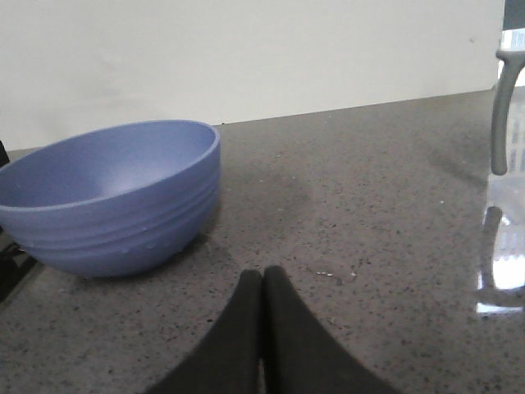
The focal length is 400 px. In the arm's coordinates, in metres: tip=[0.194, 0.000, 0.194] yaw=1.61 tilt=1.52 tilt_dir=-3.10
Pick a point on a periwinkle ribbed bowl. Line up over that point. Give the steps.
Periwinkle ribbed bowl: at (111, 198)
Where the gripper would land: below the picture
Error right in the picture ≈ -0.076 m
Error up in the picture ≈ 0.087 m
Picture right, in the arm's axes = (cos(yaw), sin(yaw)) = (cos(1.61), sin(1.61)) = (-0.039, 0.999)
Picture up, in the arm's axes = (-sin(yaw), cos(yaw)) = (-0.999, -0.039)
Move = error right · picture right + error up · picture up = -0.076 · (-0.039, 0.999) + 0.087 · (-0.999, -0.039) = (-0.084, -0.079) m
New position = tip + move = (0.194, 0.000) + (-0.084, -0.079) = (0.110, -0.079) m
Length of the move = √((-0.084)² + (-0.079)²) = 0.115 m
Lined up before the move (within 0.02 m)? 0.115 ≥ 0.02, so no
